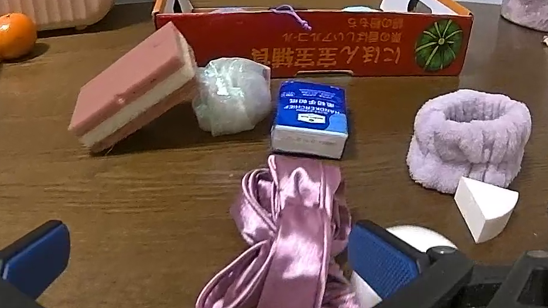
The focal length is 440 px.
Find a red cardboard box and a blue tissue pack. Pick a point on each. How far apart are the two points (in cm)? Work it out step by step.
Red cardboard box: at (419, 32), depth ~ 40.0 cm
Blue tissue pack: at (312, 125), depth ~ 30.5 cm
Offset across the image ~ 16.5 cm
Depth offset = 40.0 - 30.5 = 9.5 cm
Total distance = sqrt(offset across the image**2 + depth offset**2) = sqrt(16.5**2 + 9.5**2) = 19.0 cm
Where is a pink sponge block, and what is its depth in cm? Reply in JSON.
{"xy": [155, 77], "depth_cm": 30.0}
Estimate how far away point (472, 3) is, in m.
0.688
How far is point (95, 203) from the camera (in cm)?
28.1
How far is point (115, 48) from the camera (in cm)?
51.9
